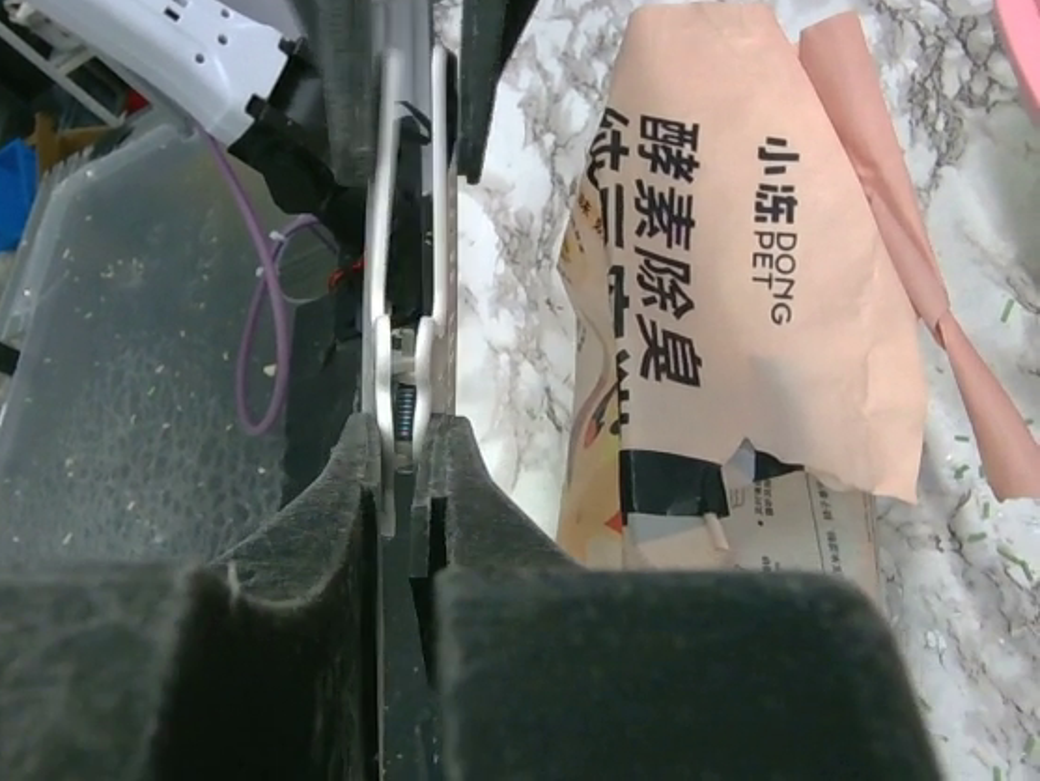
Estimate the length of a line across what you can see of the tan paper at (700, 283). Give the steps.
Real size ≈ 11.9 cm
Edges: (568, 283), (899, 283)
Size in pixels = 899 - 568 = 331 px
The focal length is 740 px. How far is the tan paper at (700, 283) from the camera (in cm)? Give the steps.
Distance from the camera = focal length · real size / size in pixels = 740 · 11.9 / 331 = 26.6 cm
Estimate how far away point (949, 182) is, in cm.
36.4
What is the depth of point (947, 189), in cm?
36.3
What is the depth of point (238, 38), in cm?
42.8
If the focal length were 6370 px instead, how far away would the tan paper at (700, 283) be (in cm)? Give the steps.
Distance from the camera = focal length · real size / size in pixels = 6370 · 11.9 / 331 = 229.0 cm
